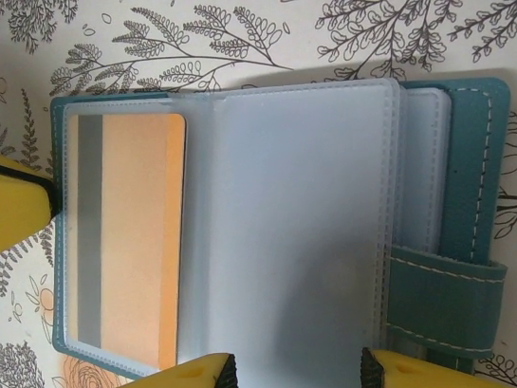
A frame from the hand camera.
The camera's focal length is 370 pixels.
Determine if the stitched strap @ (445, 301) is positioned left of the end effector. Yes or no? No.
